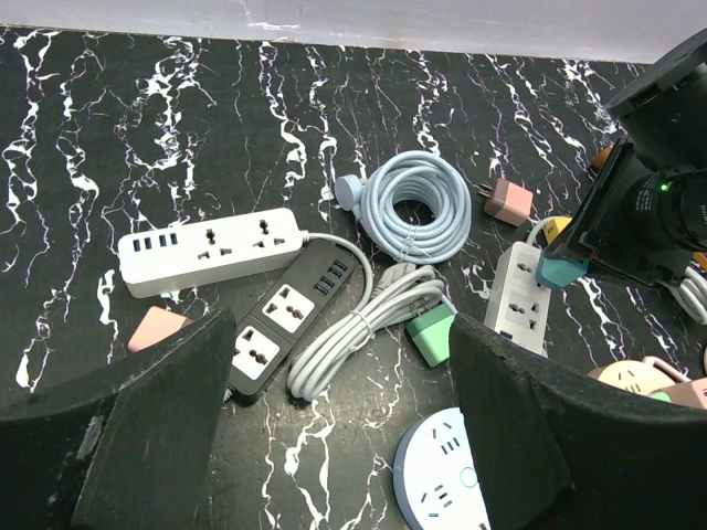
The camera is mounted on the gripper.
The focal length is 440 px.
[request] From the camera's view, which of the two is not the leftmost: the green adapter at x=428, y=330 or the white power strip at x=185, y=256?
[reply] the green adapter
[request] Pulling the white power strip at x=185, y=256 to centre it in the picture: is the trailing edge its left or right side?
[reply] left
